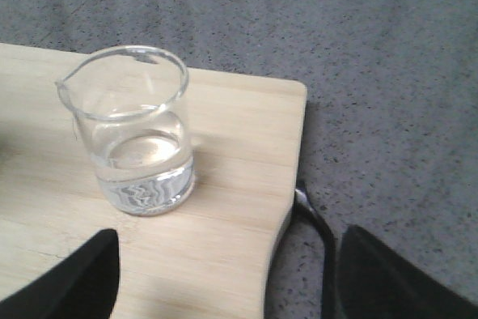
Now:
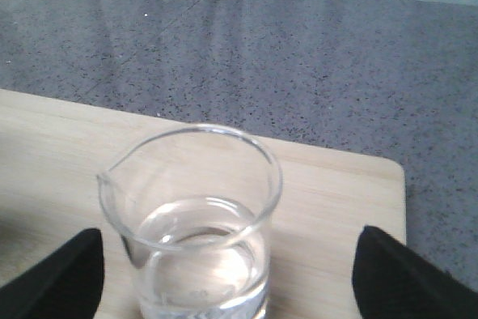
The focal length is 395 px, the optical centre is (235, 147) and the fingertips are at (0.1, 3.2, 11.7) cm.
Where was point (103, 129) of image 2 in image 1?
[59, 68]
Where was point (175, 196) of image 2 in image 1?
[117, 105]
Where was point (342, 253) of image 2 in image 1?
[253, 147]
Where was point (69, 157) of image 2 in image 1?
[31, 91]
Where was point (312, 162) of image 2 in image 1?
[236, 86]
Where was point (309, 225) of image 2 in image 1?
[230, 130]
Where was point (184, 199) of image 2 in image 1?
[125, 107]
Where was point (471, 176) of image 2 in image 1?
[365, 94]
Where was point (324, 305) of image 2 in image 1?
[236, 179]
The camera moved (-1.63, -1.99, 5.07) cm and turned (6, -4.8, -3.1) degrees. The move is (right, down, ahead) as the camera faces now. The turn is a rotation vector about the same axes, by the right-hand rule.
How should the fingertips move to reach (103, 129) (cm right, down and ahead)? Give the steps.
In image 1: (59, 68)
Lens distortion: small
With the camera's turn undone = (59, 68) rotated by (-6, 4.8, 3.1) degrees = (103, 104)
Parallax in y = 104 - 129 = -25 px
Pixels from centre = 104 - 147 = -43 px
Depth = (focal length · move down - pixels from centre · move ahead) / parallax = (395 · (-1.99) - (-43) · 5.07) / (-25) = (-786.05 - (-218.01)) / (-25) = -568.04 / (-25) = 22.7 cm
Right of the camera = (x - centre x) · depth / focal length = (103 - 235) · 22.7 / 395 = -7.6 cm
Down from the camera = (y - centre y) · depth / focal length = (129 - 147) · 22.7 / 395 = -1.0 cm
Offset = (right, down, depth) - fingertips = (-7.6, -1.0, 22.7) - (0.1, 3.2, 11.7) = (-7.7, -4.2, 11.0) cm
Would closing now pinch that exact spot? no
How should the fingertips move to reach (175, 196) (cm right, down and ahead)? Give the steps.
In image 1: (117, 105)
Lens distortion: small
With the camera's turn undone = (117, 105) rotated by (-6, 4.8, 3.1) degrees = (154, 142)
Parallax in y = 142 - 196 = -54 px
Pixels from centre = 142 - 147 = -5 px
Depth = (focal length · move down - pixels from centre · move ahead) / parallax = (395 · (-1.99) - (-5) · 5.07) / (-54) = (-786.05 - (-25.35)) / (-54) = -760.7 / (-54) = 14.1 cm
Right of the camera = (x - centre x) · depth / focal length = (175 - 235) · 14.1 / 395 = -2.1 cm
Down from the camera = (y - centre y) · depth / focal length = (196 - 147) · 14.1 / 395 = 1.7 cm
Offset = (right, down, depth) - fingertips = (-2.1, 1.7, 14.1) - (0.1, 3.2, 11.7) = (-2.2, -1.5, 2.4) cm
Would closing now pinch that exact spot? no
